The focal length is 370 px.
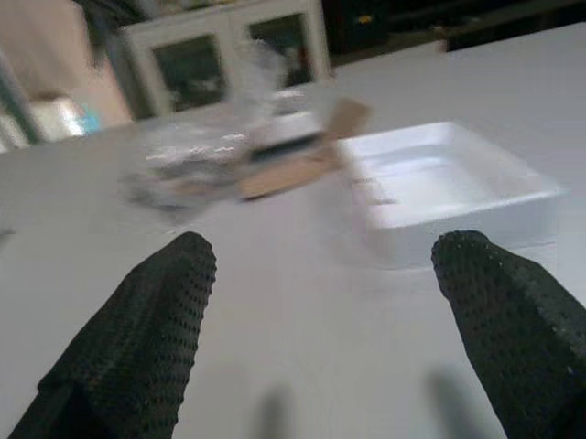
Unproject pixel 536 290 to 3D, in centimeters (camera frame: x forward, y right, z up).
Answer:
(6.8, 4.4, -1.3)

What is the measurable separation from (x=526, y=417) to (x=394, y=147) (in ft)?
0.934

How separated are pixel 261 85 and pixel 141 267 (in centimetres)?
31.8

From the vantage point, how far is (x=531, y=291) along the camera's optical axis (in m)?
0.068

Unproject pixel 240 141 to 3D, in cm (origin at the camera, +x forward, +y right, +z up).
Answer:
(35.7, -5.4, 7.4)

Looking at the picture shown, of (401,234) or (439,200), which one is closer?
(401,234)

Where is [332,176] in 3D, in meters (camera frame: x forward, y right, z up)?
(0.334, 0.032, 0.038)

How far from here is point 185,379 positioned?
8.3 centimetres

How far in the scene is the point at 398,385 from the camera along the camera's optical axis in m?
0.163

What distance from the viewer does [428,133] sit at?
0.316m

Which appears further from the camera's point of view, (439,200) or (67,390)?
(439,200)

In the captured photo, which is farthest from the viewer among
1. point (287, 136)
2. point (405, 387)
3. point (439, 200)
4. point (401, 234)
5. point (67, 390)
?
point (287, 136)

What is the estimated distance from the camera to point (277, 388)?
0.565 feet

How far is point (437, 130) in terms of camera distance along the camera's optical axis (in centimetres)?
31.3

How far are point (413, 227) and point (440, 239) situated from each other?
10.7cm

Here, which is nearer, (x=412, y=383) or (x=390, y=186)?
(x=412, y=383)

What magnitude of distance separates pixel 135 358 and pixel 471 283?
72 millimetres

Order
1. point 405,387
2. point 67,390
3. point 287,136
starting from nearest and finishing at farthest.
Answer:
point 67,390 → point 405,387 → point 287,136

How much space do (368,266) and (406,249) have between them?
2.7 centimetres

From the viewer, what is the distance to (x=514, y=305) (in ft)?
0.230

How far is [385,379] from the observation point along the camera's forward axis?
0.547 feet

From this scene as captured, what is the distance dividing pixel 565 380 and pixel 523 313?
13 millimetres

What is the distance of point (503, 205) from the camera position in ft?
0.656
